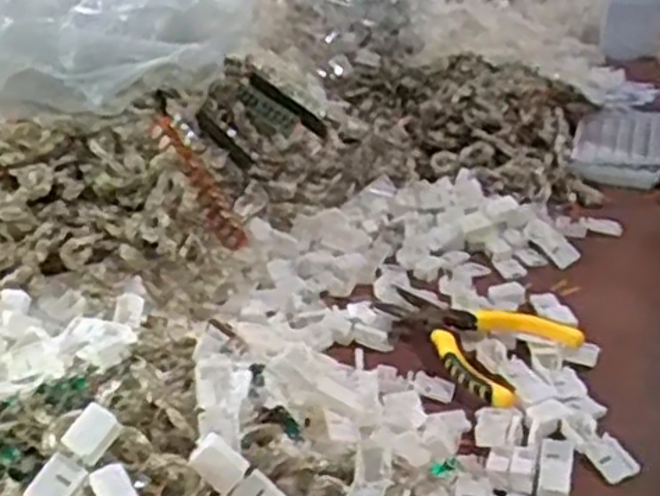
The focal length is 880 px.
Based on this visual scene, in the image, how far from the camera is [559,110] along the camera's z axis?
3.149ft

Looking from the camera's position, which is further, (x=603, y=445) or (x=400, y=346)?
(x=400, y=346)

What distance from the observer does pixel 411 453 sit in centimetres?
51.9

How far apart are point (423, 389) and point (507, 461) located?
9.9 cm

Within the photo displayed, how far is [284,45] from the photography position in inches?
42.02

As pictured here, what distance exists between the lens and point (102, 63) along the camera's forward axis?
0.688 meters

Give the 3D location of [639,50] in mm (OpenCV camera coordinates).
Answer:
(427, -271, 1284)

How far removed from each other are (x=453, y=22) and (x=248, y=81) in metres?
0.390

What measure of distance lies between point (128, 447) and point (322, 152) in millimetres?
502

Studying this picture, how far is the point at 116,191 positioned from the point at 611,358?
39.9 centimetres

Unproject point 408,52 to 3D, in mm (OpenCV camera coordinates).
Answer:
(88, -222, 1030)

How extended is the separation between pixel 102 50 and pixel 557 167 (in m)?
0.461

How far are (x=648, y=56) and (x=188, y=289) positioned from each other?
84.1cm

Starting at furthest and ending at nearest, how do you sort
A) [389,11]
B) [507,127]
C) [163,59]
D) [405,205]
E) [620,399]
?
[389,11] → [507,127] → [405,205] → [163,59] → [620,399]

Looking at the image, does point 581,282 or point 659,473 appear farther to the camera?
point 581,282

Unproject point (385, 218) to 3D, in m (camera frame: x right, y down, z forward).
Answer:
(0.050, -0.027, 0.819)

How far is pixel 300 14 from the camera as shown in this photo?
3.422 ft

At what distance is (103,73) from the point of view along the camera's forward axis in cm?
68.7

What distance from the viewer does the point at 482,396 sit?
600 millimetres

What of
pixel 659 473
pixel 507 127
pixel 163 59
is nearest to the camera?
pixel 659 473

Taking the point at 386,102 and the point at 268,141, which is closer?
the point at 268,141

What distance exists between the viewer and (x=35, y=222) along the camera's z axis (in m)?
0.668

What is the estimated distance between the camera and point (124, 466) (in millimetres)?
417
